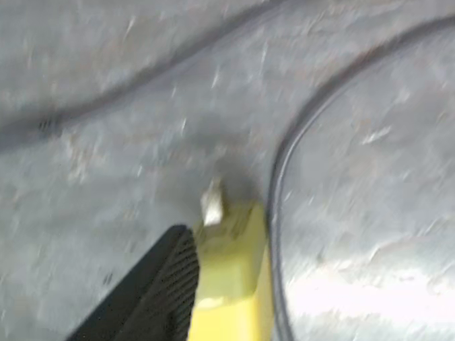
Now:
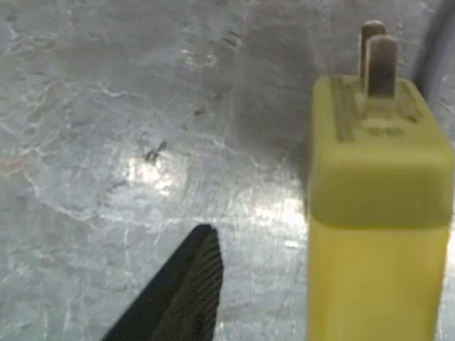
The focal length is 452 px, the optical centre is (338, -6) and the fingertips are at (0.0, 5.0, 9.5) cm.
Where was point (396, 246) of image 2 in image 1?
[231, 317]
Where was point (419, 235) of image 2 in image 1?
[238, 307]
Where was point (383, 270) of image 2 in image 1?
[225, 332]
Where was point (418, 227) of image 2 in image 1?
[236, 302]
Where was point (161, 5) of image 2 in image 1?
[102, 185]
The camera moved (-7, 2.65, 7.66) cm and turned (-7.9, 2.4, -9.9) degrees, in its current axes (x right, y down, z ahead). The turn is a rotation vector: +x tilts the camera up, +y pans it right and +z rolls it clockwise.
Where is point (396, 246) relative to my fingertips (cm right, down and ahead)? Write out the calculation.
Match in image 1: (231, 317)
Lens distortion: small
Corrected for the turn = (231, 317) rotated by (7.9, -2.4, 9.9) degrees = (175, 212)
Parallax in x = 175 - 396 = -221 px
Pixels from centre = 175 - 338 = -163 px
Depth = (focal length · move right - pixels from centre · move ahead) / parallax = (452 · (-7) - (-163) · 7.66) / (-221) = (-3164 - (-1248.58)) / (-221) = -1915.42 / (-221) = 8.7 cm
Right of the camera ≈ 1.1 cm
Down from the camera ≈ 4.5 cm
From the fingertips = (right, down, depth) - fingertips = (1.1, 4.5, 8.7) - (0.0, 5.0, 9.5) = (1.1, -0.5, -0.8) cm
Between the fingers? yes
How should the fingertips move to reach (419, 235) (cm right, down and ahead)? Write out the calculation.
Match in image 1: (238, 307)
Lens distortion: small
Corrected for the turn = (238, 307) rotated by (7.9, -2.4, 9.9) degrees = (183, 204)
Parallax in x = 183 - 419 = -236 px
Pixels from centre = 183 - 338 = -155 px
Depth = (focal length · move right - pixels from centre · move ahead) / parallax = (452 · (-7) - (-155) · 7.66) / (-236) = (-3164 - (-1187.3)) / (-236) = -1976.7 / (-236) = 8.4 cm
Right of the camera ≈ 1.5 cm
Down from the camera ≈ 4.2 cm
From the fingertips = (right, down, depth) - fingertips = (1.5, 4.2, 8.4) - (0.0, 5.0, 9.5) = (1.5, -0.8, -1.1) cm
Between the fingers? maybe
